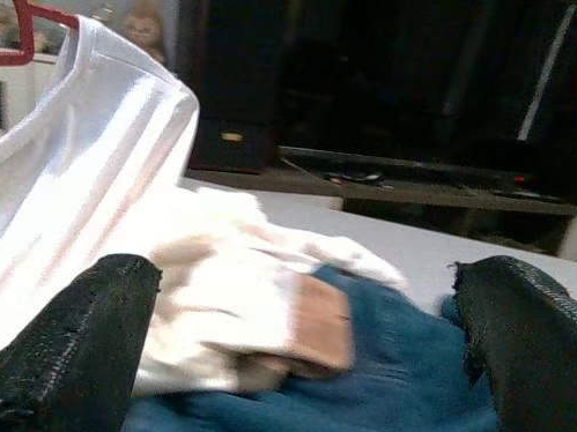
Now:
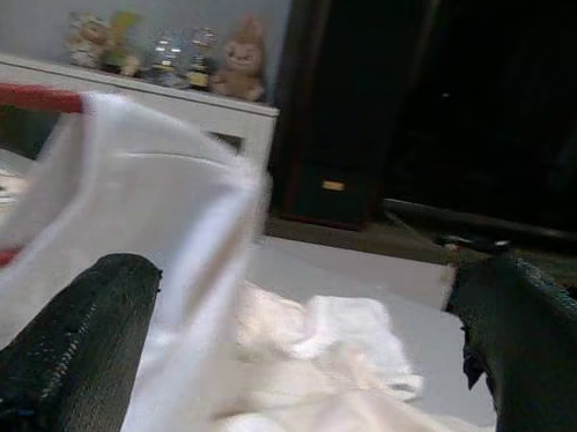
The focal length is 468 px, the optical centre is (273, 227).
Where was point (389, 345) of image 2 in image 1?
[254, 213]
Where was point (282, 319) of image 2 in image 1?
[178, 196]
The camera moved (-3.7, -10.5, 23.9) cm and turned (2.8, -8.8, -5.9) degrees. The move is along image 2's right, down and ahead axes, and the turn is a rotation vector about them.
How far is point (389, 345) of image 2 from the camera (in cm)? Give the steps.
In image 1: (254, 213)
Lens distortion: small
With the camera's turn undone = (254, 213) rotated by (-2.8, 8.8, 5.9) degrees = (326, 238)
Shift in y = 238 - 345 = -107 px
Pixels from centre = 238 - 227 = 11 px
Depth = (focal length · move down - pixels from centre · move ahead) / shift = (468 · (-10.5) - 11 · 23.9) / (-107) = (-4914 - 262.9) / (-107) = -5176.9 / (-107) = 48.4 cm
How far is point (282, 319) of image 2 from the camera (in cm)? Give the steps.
In image 1: (178, 196)
Lens distortion: small
With the camera's turn undone = (178, 196) rotated by (-2.8, 8.8, 5.9) degrees = (254, 214)
Shift in y = 214 - 319 = -105 px
Pixels from centre = 214 - 227 = -13 px
Depth = (focal length · move down - pixels from centre · move ahead) / shift = (468 · (-10.5) - (-13) · 23.9) / (-105) = (-4914 - (-310.7)) / (-105) = -4603.3 / (-105) = 43.8 cm
